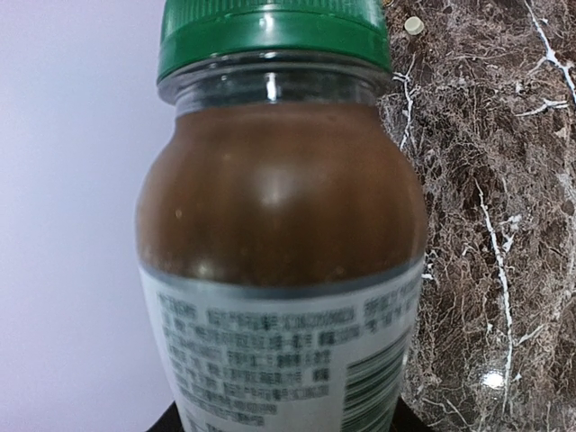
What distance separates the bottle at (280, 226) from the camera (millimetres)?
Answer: 43mm
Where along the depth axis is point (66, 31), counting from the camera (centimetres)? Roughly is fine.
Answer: 43cm
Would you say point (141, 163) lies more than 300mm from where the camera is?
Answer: yes
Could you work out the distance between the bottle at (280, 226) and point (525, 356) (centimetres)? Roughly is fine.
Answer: 37cm
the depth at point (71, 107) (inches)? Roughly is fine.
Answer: 18in
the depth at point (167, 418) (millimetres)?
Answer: 60mm
